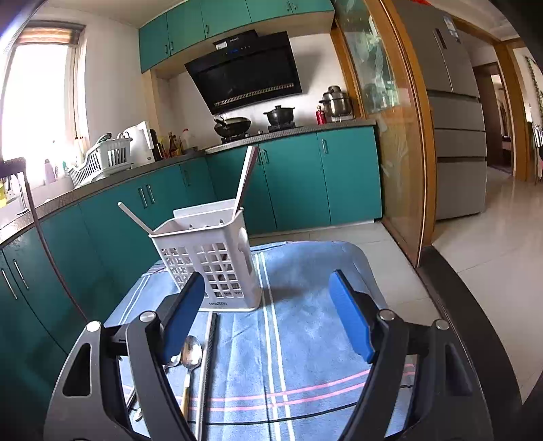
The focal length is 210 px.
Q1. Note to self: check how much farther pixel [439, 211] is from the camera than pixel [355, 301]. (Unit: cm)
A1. 109.8 cm

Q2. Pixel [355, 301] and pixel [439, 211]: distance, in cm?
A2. 166.6 cm

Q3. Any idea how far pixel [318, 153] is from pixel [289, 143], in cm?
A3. 21.5 cm

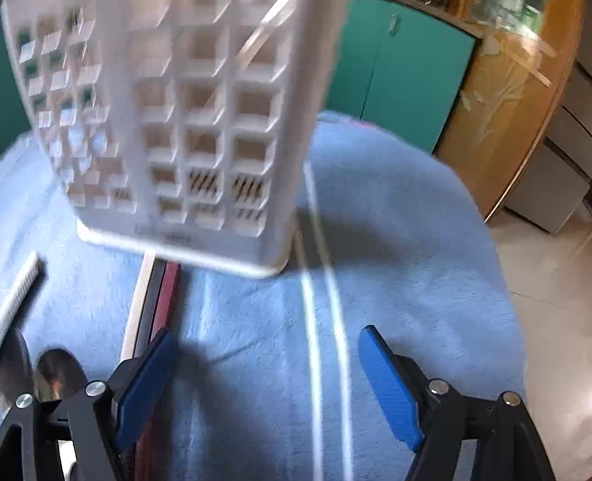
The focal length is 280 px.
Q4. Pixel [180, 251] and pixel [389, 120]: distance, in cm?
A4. 137.4 cm

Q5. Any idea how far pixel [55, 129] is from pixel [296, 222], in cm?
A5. 15.3 cm

